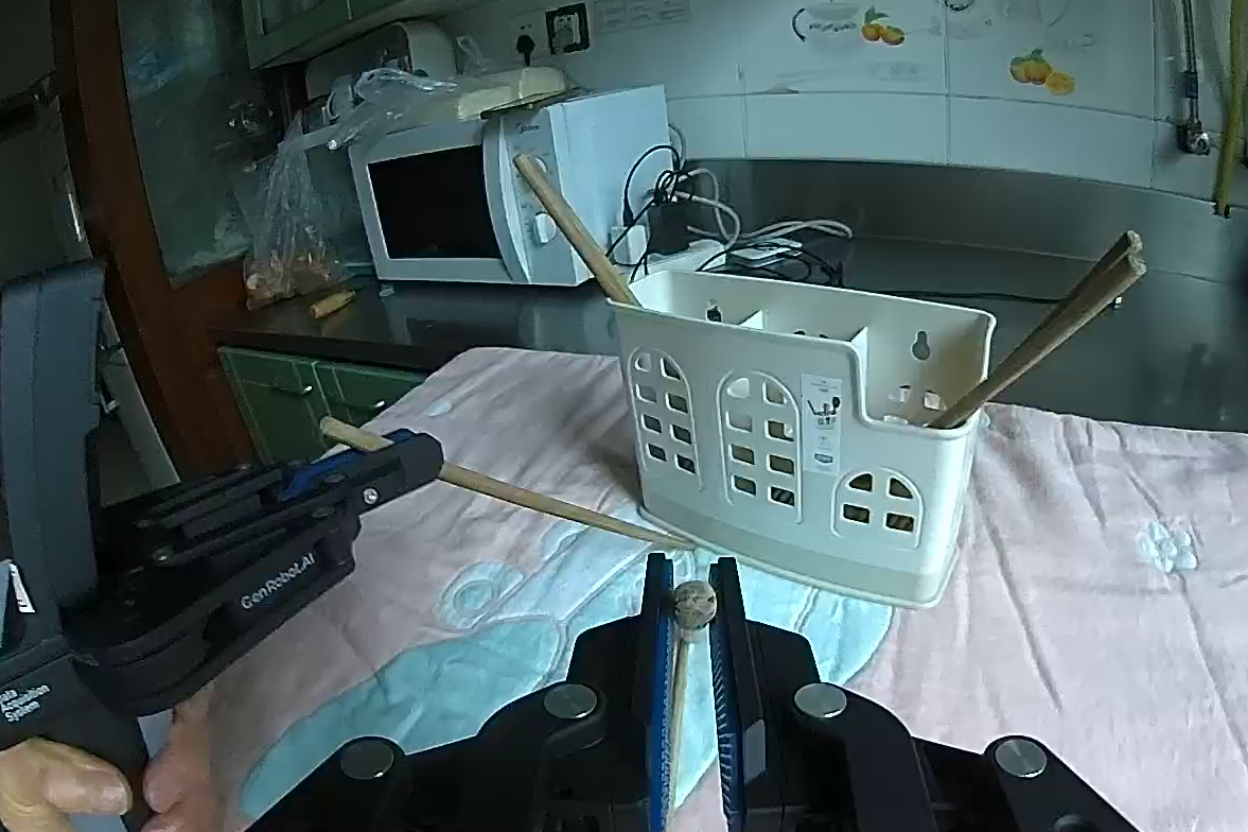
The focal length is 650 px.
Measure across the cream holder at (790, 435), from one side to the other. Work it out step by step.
True size ≈ 15.5 cm
Edges: (767, 571), (809, 286)
Size in the image = √((809 - 767)² + (571 - 286)²) = 288 px
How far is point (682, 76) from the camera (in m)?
0.981
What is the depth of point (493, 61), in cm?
109.0
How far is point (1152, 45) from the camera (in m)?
0.639
